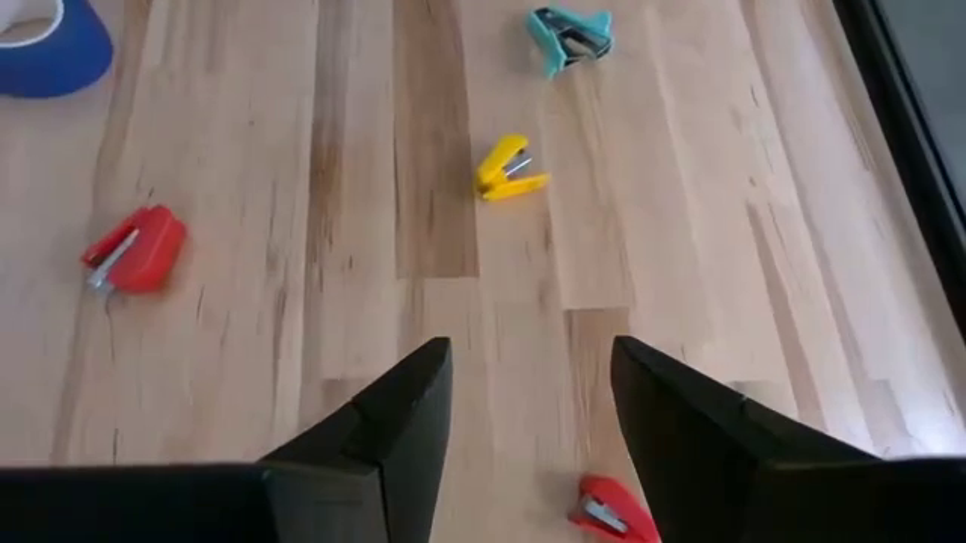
- Hit the blue tape sideways toward the farthest side edge of the frame. Which way is that, left or right? Answer in JSON.
- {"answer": "right"}
- Looking from the camera, should the label 'the yellow stapler is on the left of the blue tape' be rejected? Answer in JSON.
- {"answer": "yes"}
- Starting a slow downward pan at the top of the picture, which would a viewer see before the other: the teal staple remover or the yellow stapler? Answer in JSON.
- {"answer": "the teal staple remover"}
- If you slide a sheet of paper up over the printed photo from its bottom edge, which of the blue tape or the yellow stapler gets hidden first? Answer in JSON.
- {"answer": "the yellow stapler"}
